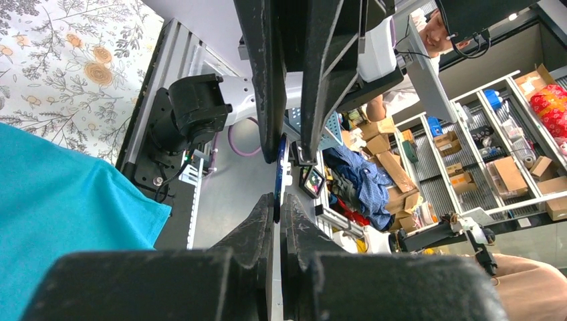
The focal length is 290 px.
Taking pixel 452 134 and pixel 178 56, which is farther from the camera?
pixel 452 134

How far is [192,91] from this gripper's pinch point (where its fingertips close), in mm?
298

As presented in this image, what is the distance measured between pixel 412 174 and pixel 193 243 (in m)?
3.974

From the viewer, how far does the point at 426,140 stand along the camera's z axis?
4.062m

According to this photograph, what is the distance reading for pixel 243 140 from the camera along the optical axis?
0.663m

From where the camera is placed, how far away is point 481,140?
353.5 cm

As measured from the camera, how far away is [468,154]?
3538 millimetres

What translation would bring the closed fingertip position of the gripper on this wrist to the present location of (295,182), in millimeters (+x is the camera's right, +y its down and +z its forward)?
(29, 33, 618)

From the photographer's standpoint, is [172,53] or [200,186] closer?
[200,186]

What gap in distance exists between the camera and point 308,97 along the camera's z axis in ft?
0.394

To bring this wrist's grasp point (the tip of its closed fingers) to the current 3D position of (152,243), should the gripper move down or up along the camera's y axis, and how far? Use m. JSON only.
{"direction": "down", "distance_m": 0.091}

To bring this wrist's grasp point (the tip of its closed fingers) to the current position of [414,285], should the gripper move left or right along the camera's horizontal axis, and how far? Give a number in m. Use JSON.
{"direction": "right", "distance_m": 0.016}

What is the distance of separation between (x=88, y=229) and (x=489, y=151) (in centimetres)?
403.2

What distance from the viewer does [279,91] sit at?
5.53 inches

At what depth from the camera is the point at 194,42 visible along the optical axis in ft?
2.171

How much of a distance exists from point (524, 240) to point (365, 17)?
13.329 feet

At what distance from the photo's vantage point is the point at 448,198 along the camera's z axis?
3.542 metres

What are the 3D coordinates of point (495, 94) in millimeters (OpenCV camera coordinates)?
(2654, -871, 3590)

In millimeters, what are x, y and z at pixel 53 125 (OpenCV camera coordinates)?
(-297, -49, 364)

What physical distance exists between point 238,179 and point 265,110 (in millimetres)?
488

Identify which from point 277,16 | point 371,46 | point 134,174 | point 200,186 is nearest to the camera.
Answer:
point 277,16

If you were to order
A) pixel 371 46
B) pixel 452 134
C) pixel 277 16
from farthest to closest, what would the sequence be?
pixel 452 134 > pixel 371 46 > pixel 277 16

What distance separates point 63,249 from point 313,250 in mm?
364

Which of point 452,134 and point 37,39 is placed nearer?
point 37,39

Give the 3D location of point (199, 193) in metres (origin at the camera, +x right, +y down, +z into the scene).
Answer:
(-0.150, 0.053, 0.506)

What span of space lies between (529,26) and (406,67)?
4133mm

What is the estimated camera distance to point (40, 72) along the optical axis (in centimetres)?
37.6
